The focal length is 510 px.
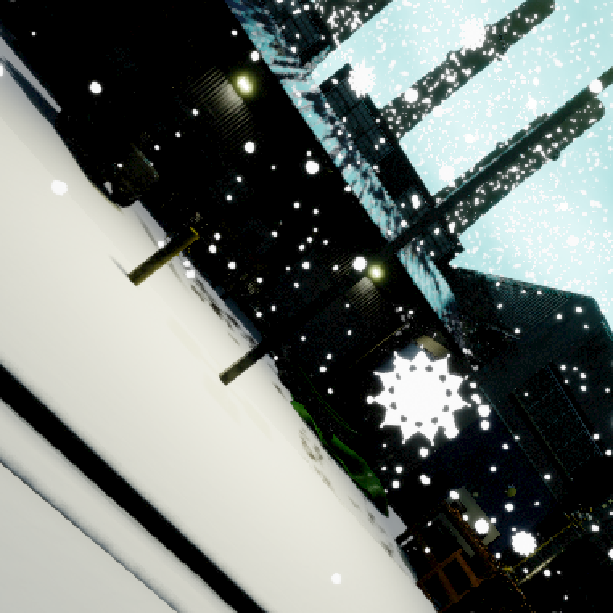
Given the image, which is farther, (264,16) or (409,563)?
(264,16)

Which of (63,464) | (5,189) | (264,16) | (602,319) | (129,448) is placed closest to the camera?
(63,464)

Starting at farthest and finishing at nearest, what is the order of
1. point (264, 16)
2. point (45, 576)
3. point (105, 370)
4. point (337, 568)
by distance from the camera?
1. point (264, 16)
2. point (337, 568)
3. point (105, 370)
4. point (45, 576)

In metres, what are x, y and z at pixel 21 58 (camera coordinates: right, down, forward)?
(-8.02, -6.91, 15.81)

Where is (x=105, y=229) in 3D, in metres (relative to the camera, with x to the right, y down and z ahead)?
(-3.54, -1.31, 9.50)

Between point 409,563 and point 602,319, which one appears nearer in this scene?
point 409,563

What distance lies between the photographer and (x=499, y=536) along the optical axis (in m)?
19.1

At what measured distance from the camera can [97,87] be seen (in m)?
8.13

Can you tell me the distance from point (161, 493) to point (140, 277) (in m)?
4.58

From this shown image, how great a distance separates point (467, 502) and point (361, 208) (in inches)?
456

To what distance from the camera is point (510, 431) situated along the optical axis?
59.1 ft

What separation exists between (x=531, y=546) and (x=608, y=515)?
19214mm

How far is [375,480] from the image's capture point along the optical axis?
48.3ft

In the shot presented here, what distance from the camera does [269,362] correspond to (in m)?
16.5

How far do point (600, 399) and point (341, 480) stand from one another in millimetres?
11892

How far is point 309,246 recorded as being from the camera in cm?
2353

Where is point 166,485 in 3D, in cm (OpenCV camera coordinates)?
(-108, 140, 394)

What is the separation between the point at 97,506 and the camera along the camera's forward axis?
3410 mm

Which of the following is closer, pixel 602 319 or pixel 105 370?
pixel 105 370

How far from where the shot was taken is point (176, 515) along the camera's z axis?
3.72 meters

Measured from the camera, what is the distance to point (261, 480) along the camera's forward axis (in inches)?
247

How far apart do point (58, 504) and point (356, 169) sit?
18.3m

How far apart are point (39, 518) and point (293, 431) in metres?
8.82
